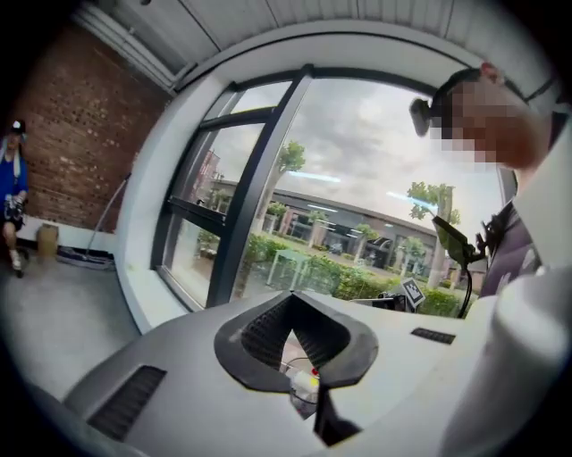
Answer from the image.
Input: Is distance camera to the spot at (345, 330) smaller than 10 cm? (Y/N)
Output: Y
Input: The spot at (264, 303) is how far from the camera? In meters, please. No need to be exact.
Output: 0.08 m
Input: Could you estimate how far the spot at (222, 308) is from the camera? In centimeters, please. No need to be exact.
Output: 7 cm
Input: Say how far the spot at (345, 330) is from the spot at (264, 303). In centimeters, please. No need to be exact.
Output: 5 cm
